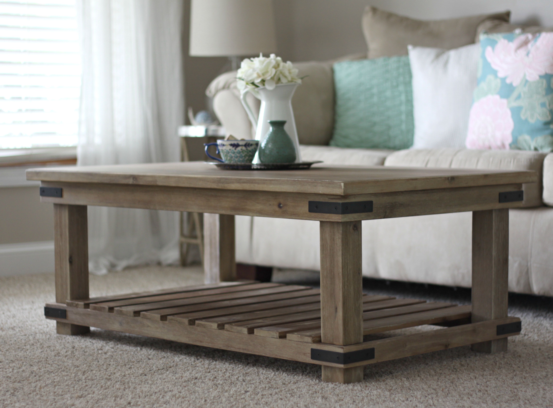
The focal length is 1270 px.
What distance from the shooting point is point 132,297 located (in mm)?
3443

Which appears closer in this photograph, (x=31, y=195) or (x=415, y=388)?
(x=415, y=388)

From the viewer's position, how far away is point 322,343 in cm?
257

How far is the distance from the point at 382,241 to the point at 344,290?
1.60 m

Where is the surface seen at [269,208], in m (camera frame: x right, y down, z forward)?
(-0.01, 0.01, 2.64)

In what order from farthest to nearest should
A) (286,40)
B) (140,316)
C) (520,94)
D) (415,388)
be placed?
(286,40) → (520,94) → (140,316) → (415,388)

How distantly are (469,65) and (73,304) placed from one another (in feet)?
6.25

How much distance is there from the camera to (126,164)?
506cm

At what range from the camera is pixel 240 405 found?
2.36 meters

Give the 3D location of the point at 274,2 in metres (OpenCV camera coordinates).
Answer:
(-0.01, -1.04, 6.54)

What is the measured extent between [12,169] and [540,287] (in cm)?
245

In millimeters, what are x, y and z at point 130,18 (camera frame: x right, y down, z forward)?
(-626, -791, 5429)

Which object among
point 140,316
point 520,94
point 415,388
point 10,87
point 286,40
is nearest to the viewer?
point 415,388

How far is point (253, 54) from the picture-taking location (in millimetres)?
5858

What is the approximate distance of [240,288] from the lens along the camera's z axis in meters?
3.62

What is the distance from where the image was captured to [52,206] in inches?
213

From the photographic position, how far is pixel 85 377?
2686 mm

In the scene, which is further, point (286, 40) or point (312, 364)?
point (286, 40)

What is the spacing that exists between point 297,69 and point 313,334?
5.10 ft

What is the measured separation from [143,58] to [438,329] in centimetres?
291

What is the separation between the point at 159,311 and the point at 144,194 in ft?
0.96

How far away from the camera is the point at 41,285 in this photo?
4747 mm

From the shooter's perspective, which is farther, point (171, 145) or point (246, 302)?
point (171, 145)
